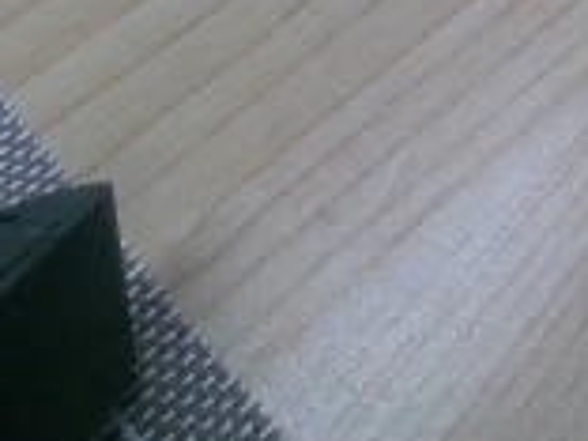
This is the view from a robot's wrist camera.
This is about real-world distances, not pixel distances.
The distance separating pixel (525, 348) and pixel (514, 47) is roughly 4.3 cm.
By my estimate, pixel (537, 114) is 10.7 cm from the camera.
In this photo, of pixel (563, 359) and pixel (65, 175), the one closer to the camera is pixel (563, 359).
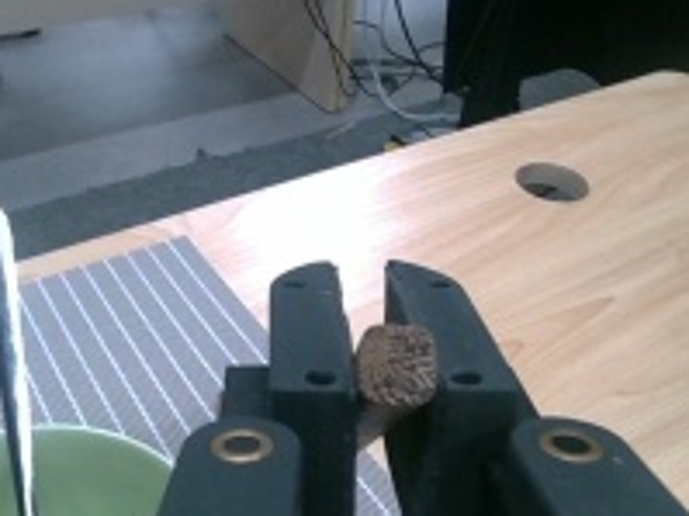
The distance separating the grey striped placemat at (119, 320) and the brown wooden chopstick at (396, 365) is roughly 31.9 cm.
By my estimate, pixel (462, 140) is 56.4 cm from the camera.
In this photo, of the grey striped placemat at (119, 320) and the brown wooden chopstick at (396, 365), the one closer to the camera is the brown wooden chopstick.
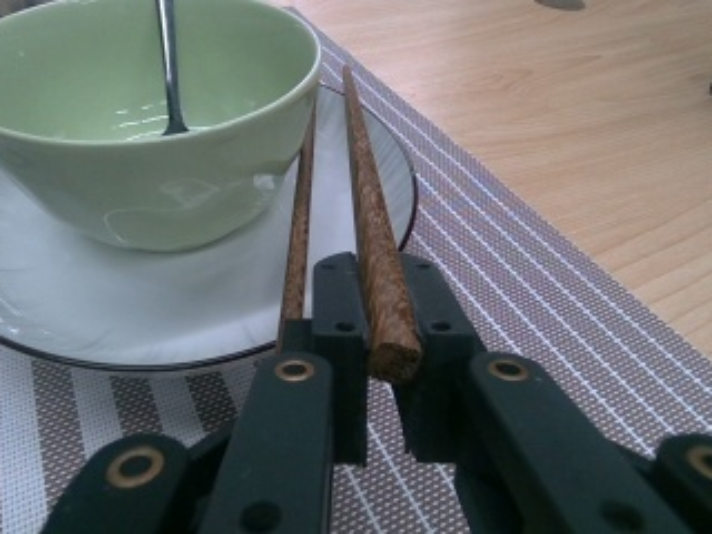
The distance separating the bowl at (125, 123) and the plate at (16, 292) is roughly 8.6 cm.
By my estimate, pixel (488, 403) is 6.6 cm from the camera.
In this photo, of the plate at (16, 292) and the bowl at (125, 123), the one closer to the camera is the plate.
